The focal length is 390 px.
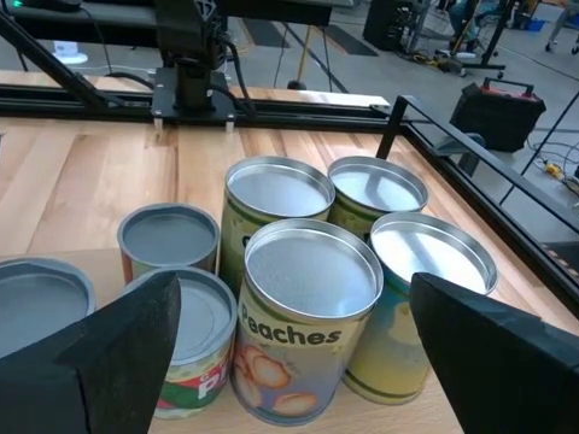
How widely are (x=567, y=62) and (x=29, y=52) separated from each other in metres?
6.316

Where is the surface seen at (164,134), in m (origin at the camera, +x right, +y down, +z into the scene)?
(-0.182, -0.120, 0.559)

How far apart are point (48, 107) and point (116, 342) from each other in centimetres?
58.9

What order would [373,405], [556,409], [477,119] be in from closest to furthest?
1. [556,409]
2. [373,405]
3. [477,119]

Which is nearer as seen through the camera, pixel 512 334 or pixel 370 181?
pixel 512 334

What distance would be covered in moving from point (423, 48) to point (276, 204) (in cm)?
499.7

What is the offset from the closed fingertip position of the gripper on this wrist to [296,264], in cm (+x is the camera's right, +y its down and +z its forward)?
(-0.1, 0.4, 8.2)

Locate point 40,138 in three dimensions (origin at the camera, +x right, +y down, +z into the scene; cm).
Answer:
(-33.0, -10.5, 49.5)

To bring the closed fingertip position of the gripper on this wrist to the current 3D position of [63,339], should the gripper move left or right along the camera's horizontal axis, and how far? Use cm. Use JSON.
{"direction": "left", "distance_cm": 4.3}

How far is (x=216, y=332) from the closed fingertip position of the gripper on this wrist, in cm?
10.7

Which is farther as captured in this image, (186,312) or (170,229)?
(170,229)

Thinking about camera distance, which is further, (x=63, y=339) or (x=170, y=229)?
(x=170, y=229)

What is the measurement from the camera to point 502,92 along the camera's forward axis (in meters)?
2.680

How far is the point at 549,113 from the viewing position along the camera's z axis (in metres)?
3.440

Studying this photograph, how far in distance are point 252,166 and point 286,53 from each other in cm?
359.7

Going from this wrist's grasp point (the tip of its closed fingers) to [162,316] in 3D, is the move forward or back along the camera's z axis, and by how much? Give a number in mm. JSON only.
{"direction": "back", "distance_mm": 21}

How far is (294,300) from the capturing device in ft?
0.565

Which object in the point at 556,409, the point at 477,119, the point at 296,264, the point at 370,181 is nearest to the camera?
the point at 556,409

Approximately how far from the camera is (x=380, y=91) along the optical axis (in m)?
3.312

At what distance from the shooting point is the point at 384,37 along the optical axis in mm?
4566

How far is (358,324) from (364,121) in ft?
1.827

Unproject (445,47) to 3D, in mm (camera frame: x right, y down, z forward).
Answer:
(1814, -1978, 4673)

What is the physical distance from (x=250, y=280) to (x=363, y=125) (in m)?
0.552

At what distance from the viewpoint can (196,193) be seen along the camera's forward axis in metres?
0.460

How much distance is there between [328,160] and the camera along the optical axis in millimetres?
582

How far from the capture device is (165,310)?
0.090 metres

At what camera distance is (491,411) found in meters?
0.078
